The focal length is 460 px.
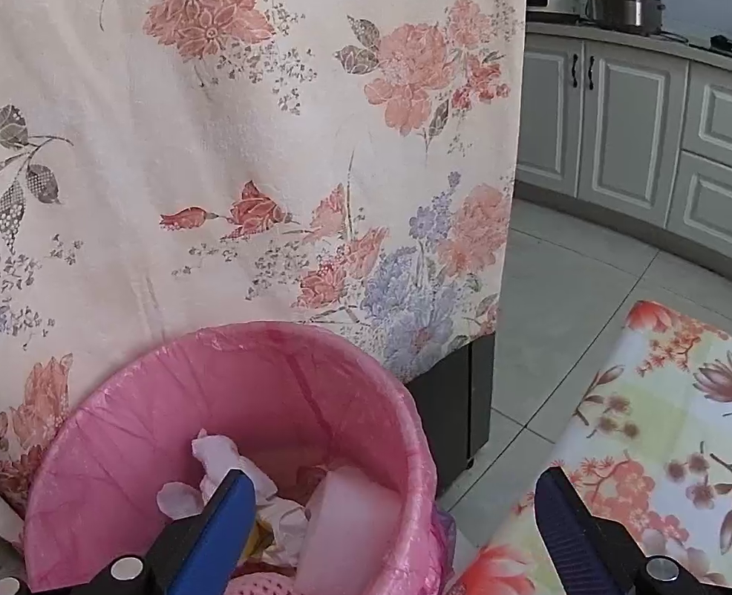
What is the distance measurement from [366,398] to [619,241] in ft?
5.40

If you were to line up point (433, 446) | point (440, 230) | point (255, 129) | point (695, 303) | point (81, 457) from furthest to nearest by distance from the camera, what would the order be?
1. point (695, 303)
2. point (433, 446)
3. point (440, 230)
4. point (255, 129)
5. point (81, 457)

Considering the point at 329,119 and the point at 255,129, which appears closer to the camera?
the point at 255,129

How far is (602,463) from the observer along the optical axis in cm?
25.1

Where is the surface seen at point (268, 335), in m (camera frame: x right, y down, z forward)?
(-0.064, 0.024, 0.296)

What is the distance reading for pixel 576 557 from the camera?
0.08m

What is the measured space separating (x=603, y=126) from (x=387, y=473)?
1.59 m

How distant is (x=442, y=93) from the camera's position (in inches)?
16.81

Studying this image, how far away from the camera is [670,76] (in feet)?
3.71

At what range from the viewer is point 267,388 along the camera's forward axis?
32.3 cm

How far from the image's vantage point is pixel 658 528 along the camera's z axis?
205 millimetres

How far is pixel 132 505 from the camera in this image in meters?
0.29

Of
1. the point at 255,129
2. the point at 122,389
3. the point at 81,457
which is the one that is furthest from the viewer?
the point at 255,129

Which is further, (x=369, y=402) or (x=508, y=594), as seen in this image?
(x=369, y=402)

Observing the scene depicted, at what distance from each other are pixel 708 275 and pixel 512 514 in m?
1.61

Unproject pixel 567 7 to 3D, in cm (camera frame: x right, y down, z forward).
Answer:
(77.3, -121.1, 145.8)

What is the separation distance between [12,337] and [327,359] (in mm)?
208

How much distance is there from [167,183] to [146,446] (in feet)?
0.63

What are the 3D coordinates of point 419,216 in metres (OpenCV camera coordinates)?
(0.056, -0.086, 0.478)

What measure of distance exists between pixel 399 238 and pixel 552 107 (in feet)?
4.70

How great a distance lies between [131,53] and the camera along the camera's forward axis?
0.24 m

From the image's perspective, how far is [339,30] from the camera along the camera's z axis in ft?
1.08

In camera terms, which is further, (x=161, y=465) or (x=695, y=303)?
(x=695, y=303)
